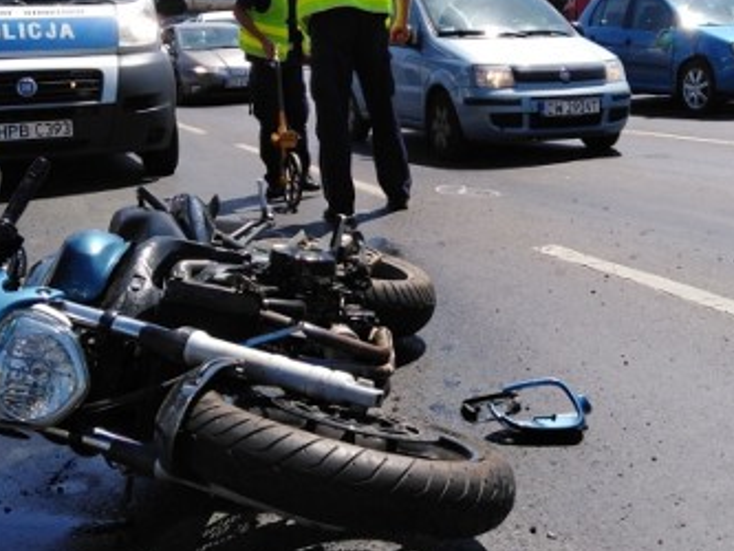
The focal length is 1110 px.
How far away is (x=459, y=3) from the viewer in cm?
1054

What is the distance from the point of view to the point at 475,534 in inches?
98.4

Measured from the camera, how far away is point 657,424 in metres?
3.55

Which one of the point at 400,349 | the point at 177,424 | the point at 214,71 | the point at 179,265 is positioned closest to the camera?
the point at 177,424

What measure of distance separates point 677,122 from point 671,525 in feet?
36.2

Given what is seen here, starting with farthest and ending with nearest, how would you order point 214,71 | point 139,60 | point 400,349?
point 214,71 → point 139,60 → point 400,349

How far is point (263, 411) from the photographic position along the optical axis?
98.0 inches

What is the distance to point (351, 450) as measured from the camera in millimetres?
2377

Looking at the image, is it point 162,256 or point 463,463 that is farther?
point 162,256

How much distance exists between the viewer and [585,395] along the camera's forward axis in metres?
3.83

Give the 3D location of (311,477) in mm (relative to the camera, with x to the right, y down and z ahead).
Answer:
(-112, 415, 2331)

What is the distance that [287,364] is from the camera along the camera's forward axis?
254cm

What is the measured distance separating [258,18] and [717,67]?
733cm

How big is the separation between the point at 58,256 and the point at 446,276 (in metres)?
2.91

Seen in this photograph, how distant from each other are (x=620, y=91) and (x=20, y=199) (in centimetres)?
777

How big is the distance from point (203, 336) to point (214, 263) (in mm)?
521

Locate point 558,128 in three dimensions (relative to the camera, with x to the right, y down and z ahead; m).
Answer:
(1.68, -1.29, 9.66)

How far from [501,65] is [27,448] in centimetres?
660

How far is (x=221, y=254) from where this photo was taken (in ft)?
10.3

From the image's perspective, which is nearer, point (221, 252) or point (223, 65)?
point (221, 252)

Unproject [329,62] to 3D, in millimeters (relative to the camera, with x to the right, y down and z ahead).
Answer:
(-228, -1309, 6835)

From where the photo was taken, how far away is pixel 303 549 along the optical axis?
283 cm

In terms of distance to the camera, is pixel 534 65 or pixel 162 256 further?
pixel 534 65
